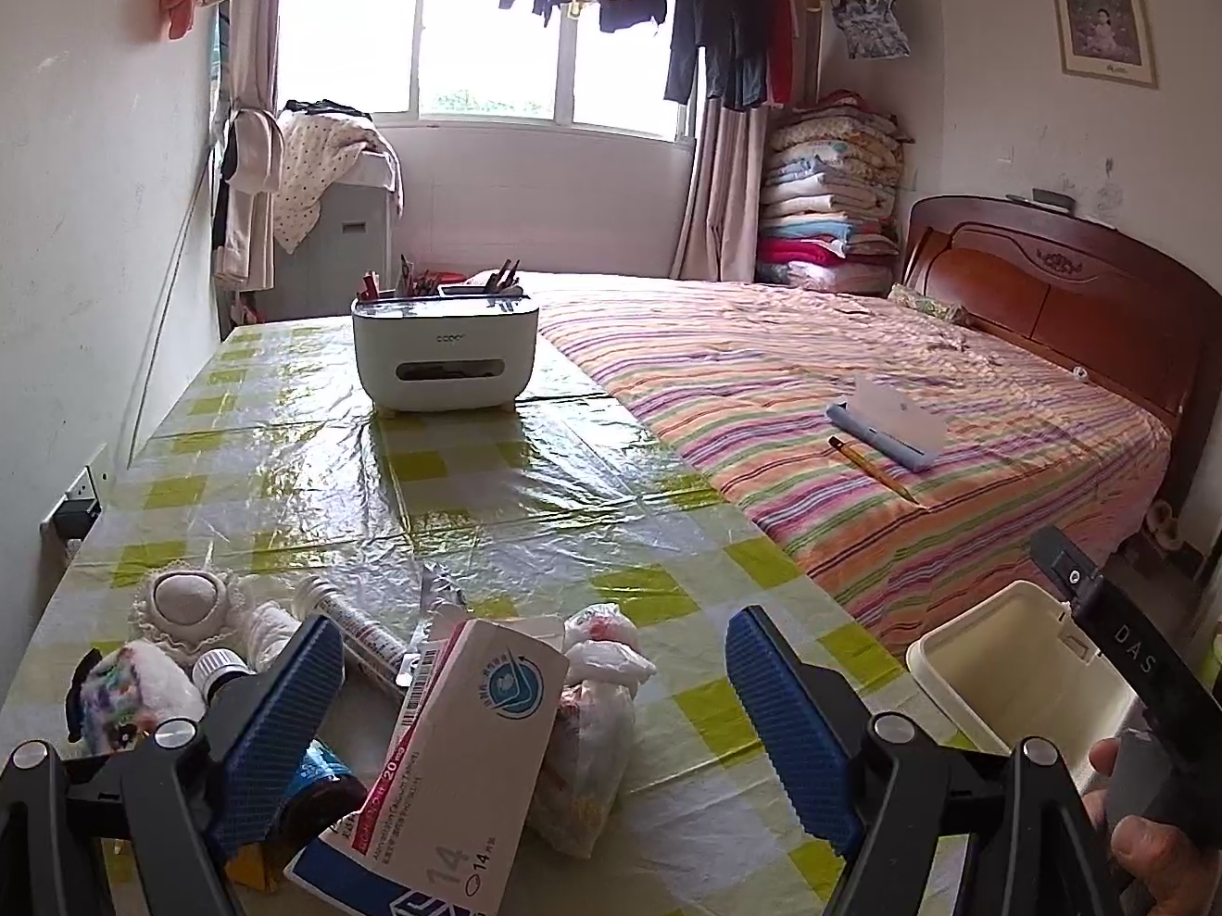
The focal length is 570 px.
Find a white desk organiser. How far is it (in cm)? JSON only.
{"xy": [443, 354], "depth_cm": 57.4}
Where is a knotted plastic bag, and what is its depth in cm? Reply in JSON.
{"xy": [591, 724], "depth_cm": 21.4}
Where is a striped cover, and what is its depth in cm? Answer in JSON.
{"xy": [782, 436], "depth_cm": 60.6}
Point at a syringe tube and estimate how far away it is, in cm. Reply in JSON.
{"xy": [359, 632], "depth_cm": 28.0}
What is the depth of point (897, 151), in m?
2.15
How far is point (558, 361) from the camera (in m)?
0.83
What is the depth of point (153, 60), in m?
0.75
